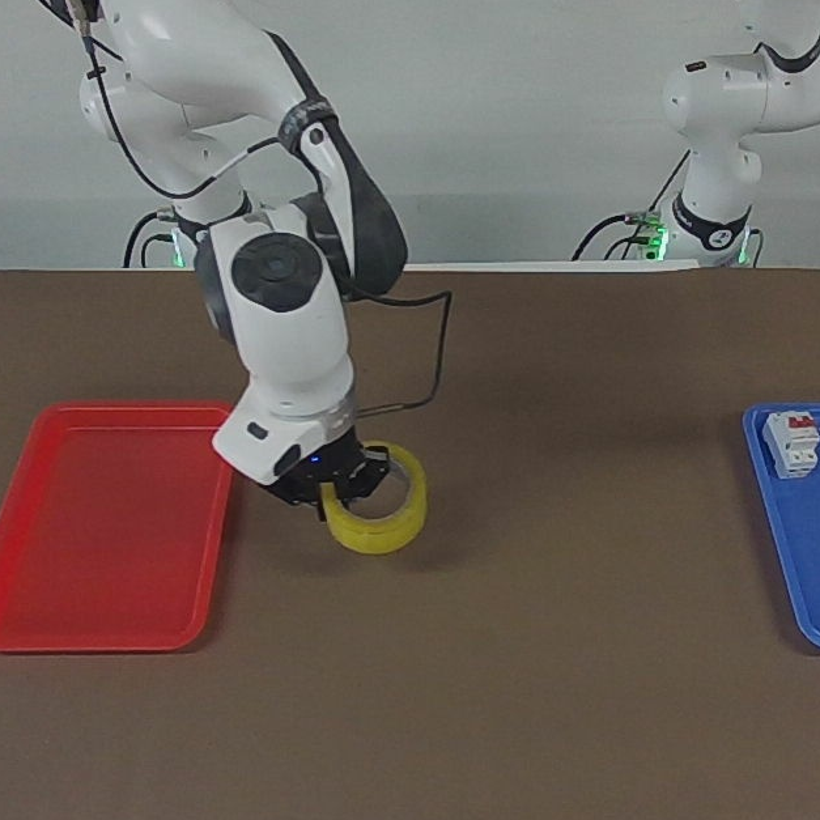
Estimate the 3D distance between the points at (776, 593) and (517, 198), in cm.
126.3
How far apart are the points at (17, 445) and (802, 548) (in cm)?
99.2
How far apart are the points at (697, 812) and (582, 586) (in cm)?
26.1
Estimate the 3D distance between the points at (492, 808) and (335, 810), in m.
0.156
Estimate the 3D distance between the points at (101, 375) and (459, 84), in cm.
98.4
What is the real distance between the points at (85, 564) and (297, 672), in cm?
29.2
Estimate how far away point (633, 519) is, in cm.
99.4
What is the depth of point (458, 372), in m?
1.131
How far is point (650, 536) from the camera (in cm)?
98.4
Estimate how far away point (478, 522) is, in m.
0.990
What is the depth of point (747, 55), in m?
1.115
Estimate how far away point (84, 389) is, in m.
1.098
